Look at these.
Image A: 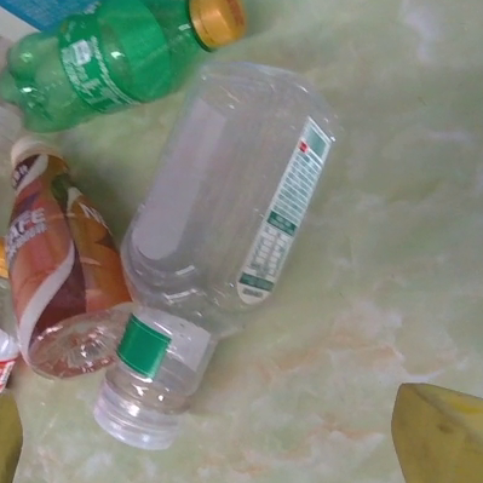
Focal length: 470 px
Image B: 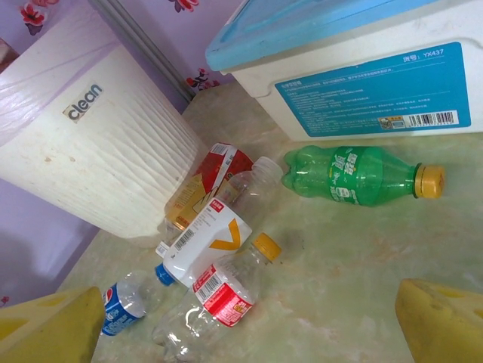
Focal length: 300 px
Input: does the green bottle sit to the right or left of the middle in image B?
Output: right
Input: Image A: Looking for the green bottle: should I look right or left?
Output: left
